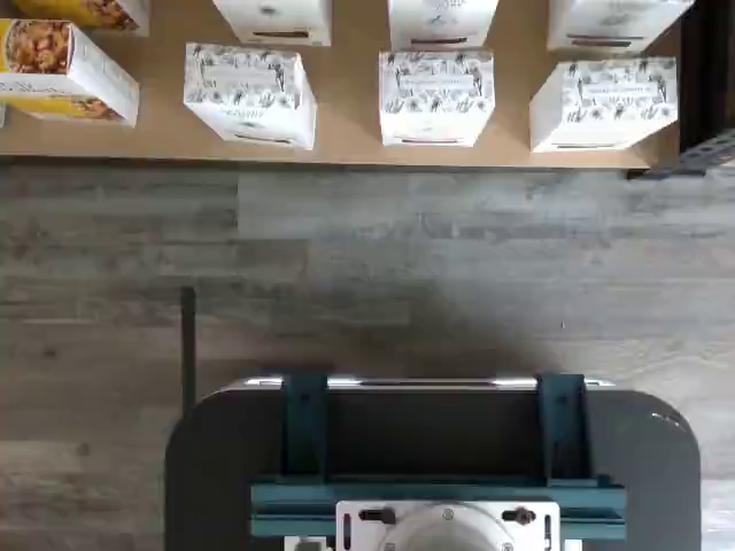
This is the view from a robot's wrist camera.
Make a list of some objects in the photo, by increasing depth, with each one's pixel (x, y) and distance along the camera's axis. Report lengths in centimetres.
- yellow and white food box: [49, 69]; 73.2 cm
- white floral box: [613, 105]; 73.8 cm
- white floral box: [434, 98]; 74.4 cm
- white floral box: [246, 95]; 74.7 cm

